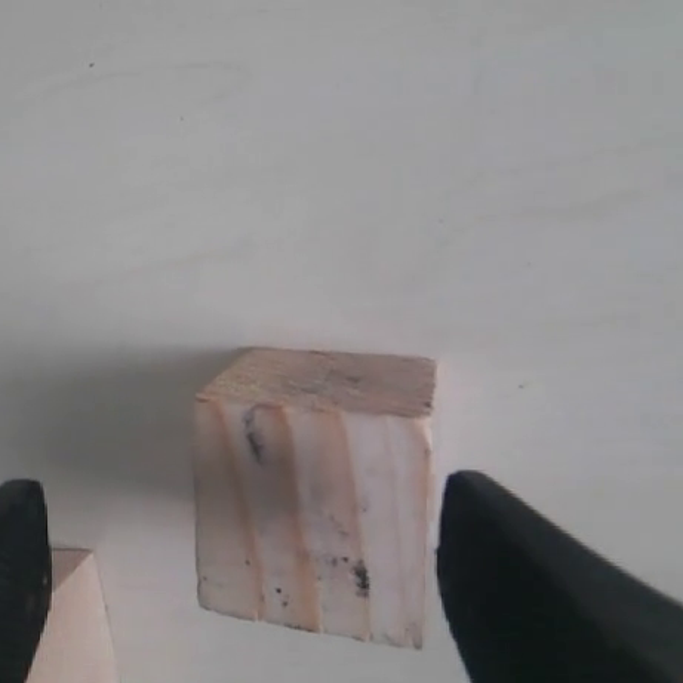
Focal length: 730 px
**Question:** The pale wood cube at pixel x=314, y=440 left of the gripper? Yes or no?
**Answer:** No

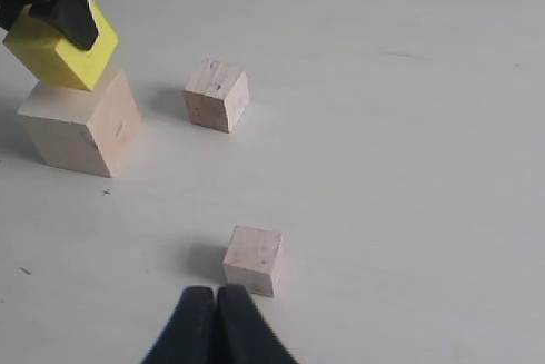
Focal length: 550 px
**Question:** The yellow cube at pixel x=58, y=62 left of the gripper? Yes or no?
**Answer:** Yes

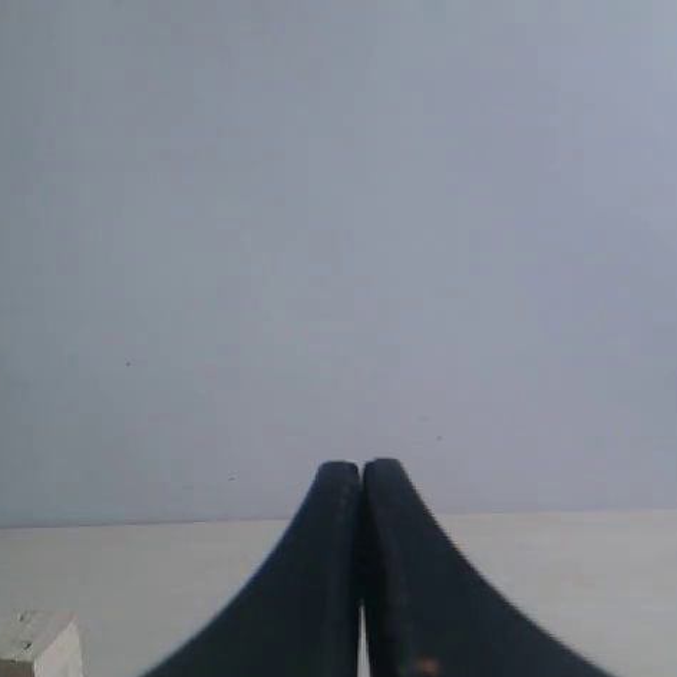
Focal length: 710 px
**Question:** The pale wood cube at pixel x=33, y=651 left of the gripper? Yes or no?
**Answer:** Yes

